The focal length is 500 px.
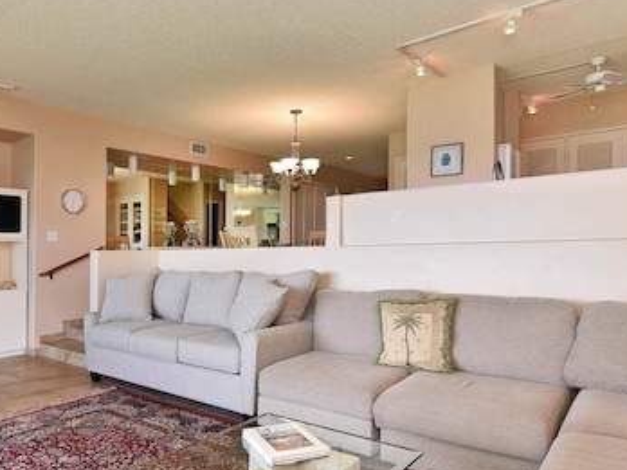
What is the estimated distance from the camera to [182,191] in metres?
11.3

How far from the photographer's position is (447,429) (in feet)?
7.44

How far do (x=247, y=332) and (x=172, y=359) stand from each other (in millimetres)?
682

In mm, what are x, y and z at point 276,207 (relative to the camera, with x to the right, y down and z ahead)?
(-966, -627, 12095)

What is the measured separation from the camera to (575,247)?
315 cm

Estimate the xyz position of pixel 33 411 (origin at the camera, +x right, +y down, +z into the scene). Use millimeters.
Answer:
(-1962, 1237, 3190)

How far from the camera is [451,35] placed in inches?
159

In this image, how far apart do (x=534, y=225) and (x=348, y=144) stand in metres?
4.87

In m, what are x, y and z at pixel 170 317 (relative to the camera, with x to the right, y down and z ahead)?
(-1.28, 0.74, 4.24)

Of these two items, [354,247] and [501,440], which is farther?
[354,247]

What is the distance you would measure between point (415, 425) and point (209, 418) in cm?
149

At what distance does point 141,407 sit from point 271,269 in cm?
157

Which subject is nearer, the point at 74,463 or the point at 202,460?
the point at 202,460

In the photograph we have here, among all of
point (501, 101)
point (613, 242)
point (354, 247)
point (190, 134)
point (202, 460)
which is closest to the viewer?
point (202, 460)

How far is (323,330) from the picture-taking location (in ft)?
11.2

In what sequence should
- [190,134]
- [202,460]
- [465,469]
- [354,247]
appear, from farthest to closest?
1. [190,134]
2. [354,247]
3. [465,469]
4. [202,460]

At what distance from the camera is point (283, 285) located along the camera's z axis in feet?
11.6

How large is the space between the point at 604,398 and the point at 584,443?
1.92 ft

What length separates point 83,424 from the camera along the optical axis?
118 inches

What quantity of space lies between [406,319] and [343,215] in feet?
4.06

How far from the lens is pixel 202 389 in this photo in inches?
127

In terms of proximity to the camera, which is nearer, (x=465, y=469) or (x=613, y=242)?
(x=465, y=469)

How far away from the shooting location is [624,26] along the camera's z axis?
4.04 meters
